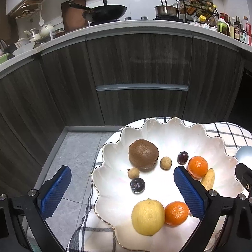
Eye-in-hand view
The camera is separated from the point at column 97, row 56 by 25 inches.
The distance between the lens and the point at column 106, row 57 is 25 inches.
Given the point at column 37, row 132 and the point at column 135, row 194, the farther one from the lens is the point at column 37, row 132.
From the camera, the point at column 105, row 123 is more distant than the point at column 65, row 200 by 14 inches.
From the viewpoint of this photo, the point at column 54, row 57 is 24 inches away.
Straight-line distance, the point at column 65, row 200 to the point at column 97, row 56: 36 inches.
